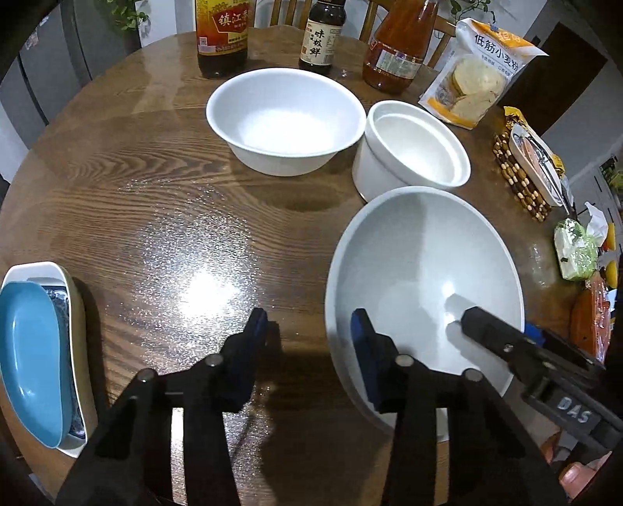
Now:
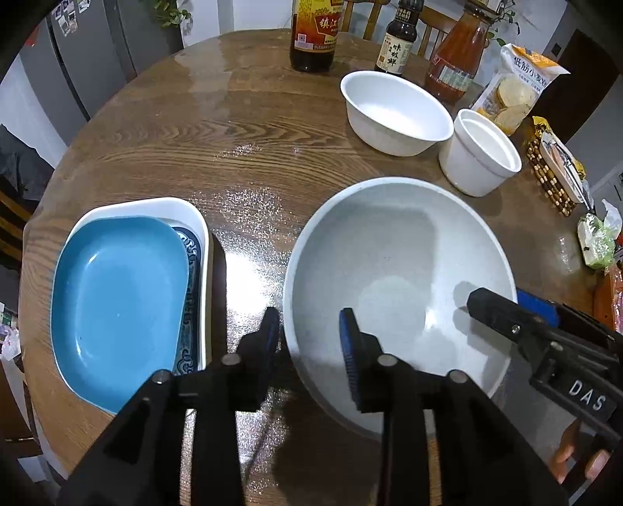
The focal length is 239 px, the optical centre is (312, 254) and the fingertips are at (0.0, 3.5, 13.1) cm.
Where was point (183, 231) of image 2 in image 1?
[64, 289]
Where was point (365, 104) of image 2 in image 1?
[247, 116]
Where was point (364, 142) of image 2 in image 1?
[245, 165]
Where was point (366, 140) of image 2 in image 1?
[246, 163]
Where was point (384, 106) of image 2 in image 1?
[277, 112]
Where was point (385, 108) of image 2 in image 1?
[275, 116]
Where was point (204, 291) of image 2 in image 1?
[71, 349]
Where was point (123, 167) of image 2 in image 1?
[40, 215]
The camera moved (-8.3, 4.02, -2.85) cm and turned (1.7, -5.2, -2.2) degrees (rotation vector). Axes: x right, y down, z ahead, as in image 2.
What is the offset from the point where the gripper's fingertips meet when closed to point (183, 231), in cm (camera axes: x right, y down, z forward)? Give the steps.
Match in image 1: (64, 289)
Lens distortion: too large to triangulate
Estimated depth ≈ 13.9 cm
Right of the camera ≈ -8.4 cm
Down from the camera ≈ -1.5 cm
From the fingertips = (right, down, depth) - fingertips = (-8.4, -1.5, 13.9) - (0.0, 3.5, 13.1) = (-8.4, -5.0, 0.8) cm
Between the fingers? no
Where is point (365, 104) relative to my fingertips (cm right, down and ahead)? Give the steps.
Match in image 1: (247, 116)
Lens distortion: too large to triangulate
Estimated depth ≈ 22.4 cm
Right of the camera ≈ 5.8 cm
Down from the camera ≈ -16.7 cm
From the fingertips = (right, down, depth) - fingertips = (5.8, -16.7, 22.4) - (0.0, 3.5, 13.1) = (5.8, -20.2, 9.3) cm
Between the fingers? no
